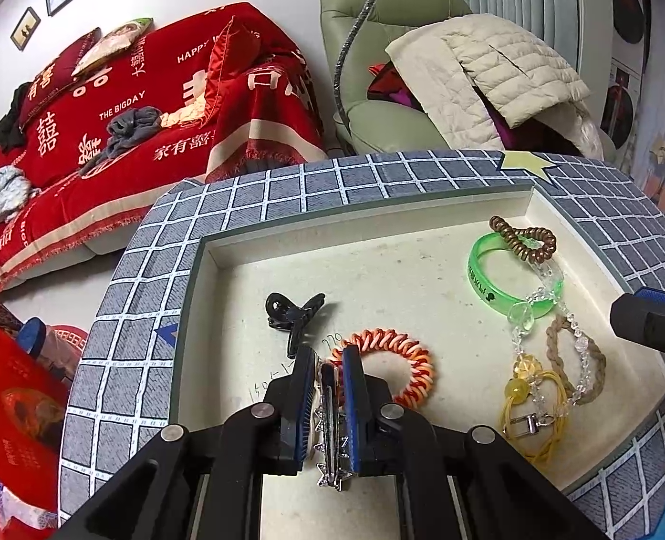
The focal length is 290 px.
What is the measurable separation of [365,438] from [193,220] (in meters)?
0.282

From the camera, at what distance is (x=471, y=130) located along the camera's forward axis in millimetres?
495

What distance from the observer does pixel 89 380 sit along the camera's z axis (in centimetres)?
15.5

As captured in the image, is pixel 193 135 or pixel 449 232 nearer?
pixel 449 232

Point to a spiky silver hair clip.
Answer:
(329, 430)

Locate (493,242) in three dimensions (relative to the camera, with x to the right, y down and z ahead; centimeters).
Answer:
(12.3, -2.2, 20.2)

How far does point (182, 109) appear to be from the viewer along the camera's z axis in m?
1.024

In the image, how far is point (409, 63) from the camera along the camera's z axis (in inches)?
23.06

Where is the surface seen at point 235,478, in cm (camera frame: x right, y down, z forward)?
(-2.2, 4.7, 5.1)

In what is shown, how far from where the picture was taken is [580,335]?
0.143 metres

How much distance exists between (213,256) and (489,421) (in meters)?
0.212

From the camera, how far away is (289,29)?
1101 millimetres

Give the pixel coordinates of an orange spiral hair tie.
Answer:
(417,372)

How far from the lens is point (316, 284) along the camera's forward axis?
0.662ft

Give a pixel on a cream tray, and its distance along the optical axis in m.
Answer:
[422,213], 0.220 m

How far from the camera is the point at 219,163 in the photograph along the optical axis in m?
0.728

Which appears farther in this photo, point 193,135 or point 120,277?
point 193,135

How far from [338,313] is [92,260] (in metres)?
1.586

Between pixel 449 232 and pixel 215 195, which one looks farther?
pixel 215 195

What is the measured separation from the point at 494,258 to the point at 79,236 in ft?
4.291
